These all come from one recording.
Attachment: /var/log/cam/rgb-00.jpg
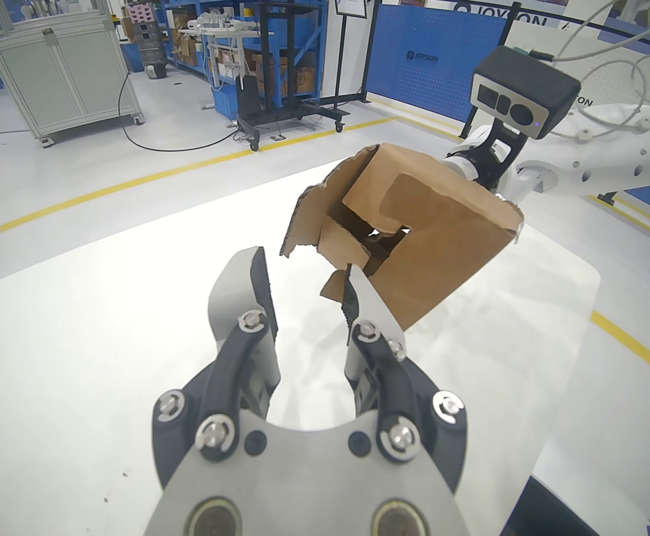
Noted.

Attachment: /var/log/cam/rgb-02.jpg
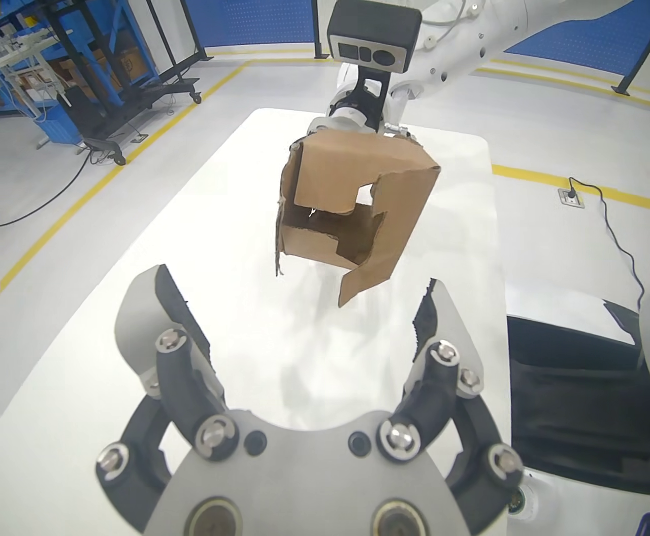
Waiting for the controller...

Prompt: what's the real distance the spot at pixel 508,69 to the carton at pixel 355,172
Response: 318 cm.

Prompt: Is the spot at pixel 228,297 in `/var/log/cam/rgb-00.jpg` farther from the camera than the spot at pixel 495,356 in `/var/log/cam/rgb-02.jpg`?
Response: Nope.

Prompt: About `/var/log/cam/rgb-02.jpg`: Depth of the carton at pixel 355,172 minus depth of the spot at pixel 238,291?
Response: -21 cm.

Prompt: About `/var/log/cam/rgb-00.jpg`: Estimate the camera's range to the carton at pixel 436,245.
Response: 14 cm.

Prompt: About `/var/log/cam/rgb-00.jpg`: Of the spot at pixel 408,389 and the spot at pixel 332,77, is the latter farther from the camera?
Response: Yep.

